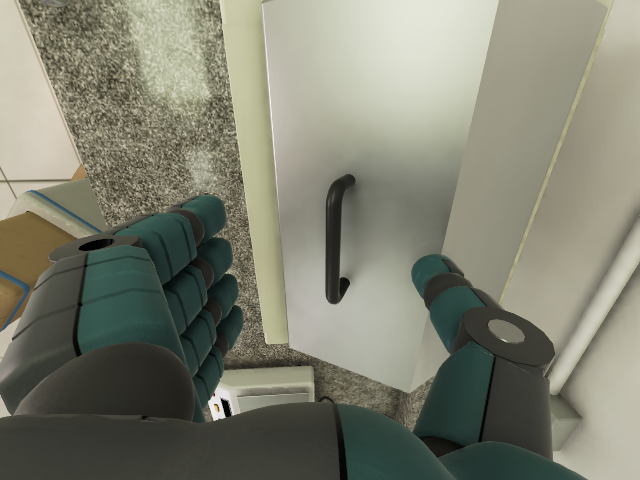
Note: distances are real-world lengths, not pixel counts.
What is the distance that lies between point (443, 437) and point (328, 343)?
23.2 centimetres

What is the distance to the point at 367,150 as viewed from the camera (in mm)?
188

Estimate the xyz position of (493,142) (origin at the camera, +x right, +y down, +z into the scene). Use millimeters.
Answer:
(124, -70, 177)

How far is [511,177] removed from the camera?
8.25 inches

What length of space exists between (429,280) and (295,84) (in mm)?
173

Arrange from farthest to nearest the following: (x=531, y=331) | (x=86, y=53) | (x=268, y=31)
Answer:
(x=86, y=53)
(x=268, y=31)
(x=531, y=331)

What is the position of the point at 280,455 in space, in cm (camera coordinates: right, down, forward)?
(-0.4, 2.2, 2.5)

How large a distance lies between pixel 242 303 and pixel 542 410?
58.9 cm

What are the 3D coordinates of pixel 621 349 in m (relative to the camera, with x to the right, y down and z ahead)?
(0.365, 0.133, 0.299)

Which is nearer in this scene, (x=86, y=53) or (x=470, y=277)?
(x=470, y=277)

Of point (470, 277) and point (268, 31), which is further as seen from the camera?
point (470, 277)

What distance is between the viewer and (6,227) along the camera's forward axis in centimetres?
61.5

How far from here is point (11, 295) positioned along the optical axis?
54.1 cm

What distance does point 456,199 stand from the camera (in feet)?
0.587

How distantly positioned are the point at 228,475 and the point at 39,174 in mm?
1982

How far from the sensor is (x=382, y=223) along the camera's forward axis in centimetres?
20.6

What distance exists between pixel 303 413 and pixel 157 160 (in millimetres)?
539

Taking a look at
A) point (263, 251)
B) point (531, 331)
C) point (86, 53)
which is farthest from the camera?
point (86, 53)

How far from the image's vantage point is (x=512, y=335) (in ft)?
0.324

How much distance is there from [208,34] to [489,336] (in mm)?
513

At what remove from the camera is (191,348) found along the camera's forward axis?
0.123 meters

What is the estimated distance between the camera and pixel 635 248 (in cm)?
27.0

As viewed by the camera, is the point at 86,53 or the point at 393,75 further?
the point at 86,53
